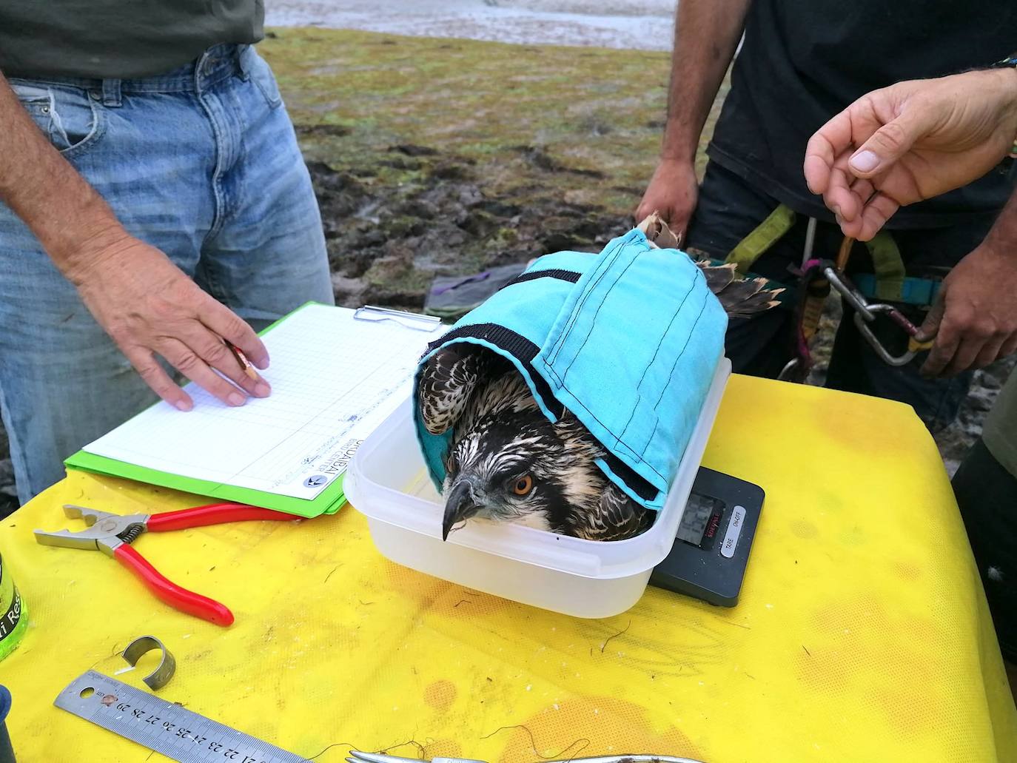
Taking depth into account, what's the distance between the white plastic container at [506, 545] and the digital scale at [713, 539]? A rough figure will do.
175mm.
Does the white plastic container or the pliers sit farther from the camera?
The pliers.
Measure the pliers for me, longest side. A rough figure will do.
191mm.
